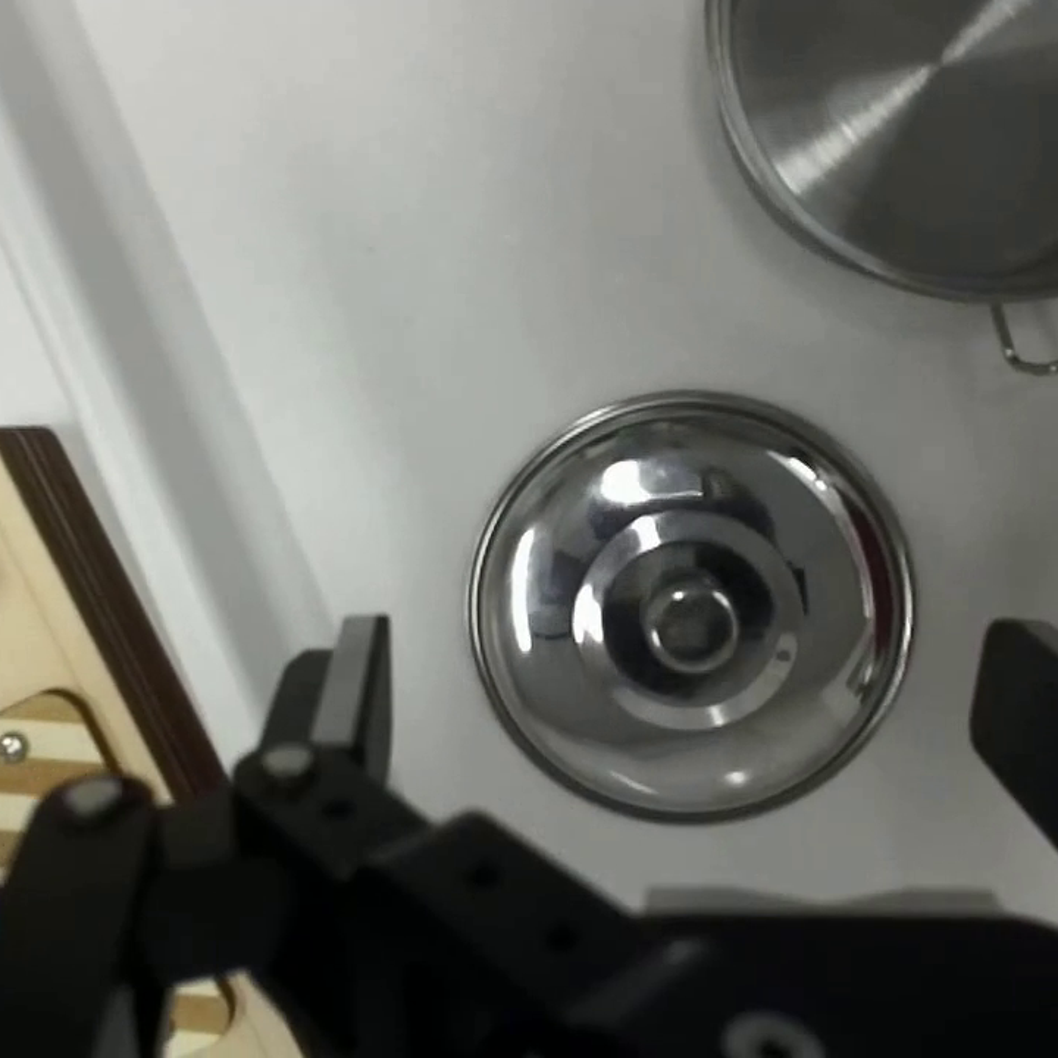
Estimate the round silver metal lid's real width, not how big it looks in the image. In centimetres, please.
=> 9.3 cm
